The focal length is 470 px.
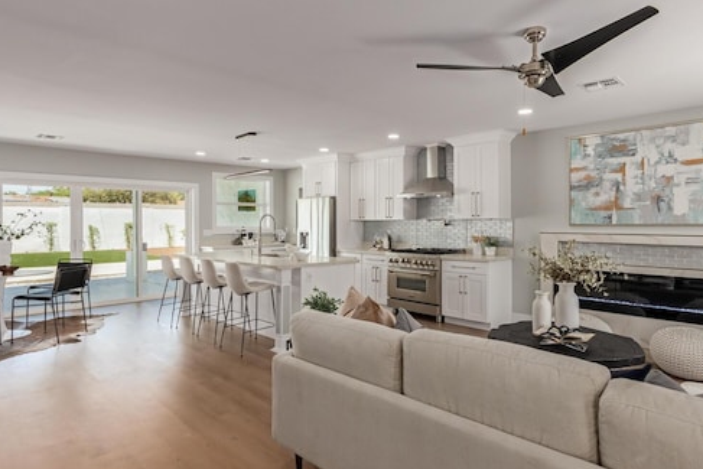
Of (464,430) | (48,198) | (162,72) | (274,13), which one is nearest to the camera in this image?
(464,430)

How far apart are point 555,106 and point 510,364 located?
3514mm

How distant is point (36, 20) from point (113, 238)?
18.7ft

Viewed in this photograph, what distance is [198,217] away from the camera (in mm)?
8534

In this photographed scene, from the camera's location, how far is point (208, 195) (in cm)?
866

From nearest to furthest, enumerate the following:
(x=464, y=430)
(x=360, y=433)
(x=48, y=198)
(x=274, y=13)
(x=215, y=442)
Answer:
(x=464, y=430) → (x=360, y=433) → (x=274, y=13) → (x=215, y=442) → (x=48, y=198)

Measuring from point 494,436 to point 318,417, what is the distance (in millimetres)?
966

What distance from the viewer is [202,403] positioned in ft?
11.7

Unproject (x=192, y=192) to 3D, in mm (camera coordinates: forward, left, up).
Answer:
(8518, 2839, 767)

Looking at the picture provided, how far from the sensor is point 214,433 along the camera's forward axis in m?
3.08

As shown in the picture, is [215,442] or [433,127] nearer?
[215,442]

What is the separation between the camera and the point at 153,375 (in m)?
4.21

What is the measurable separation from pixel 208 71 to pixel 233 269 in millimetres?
2187

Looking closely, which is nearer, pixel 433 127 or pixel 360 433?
pixel 360 433

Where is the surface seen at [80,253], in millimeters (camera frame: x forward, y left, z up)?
(7455, 4171, -274)

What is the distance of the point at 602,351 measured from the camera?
2.80m

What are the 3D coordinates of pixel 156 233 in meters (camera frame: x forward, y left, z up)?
(8.20, 3.33, 0.04)

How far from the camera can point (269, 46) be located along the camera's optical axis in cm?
298

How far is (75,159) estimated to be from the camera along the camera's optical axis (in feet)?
23.9

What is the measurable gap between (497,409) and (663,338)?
310cm

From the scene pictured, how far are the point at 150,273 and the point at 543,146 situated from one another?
659 centimetres

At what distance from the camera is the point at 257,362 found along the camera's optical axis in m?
4.56

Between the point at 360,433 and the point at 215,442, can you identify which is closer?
the point at 360,433
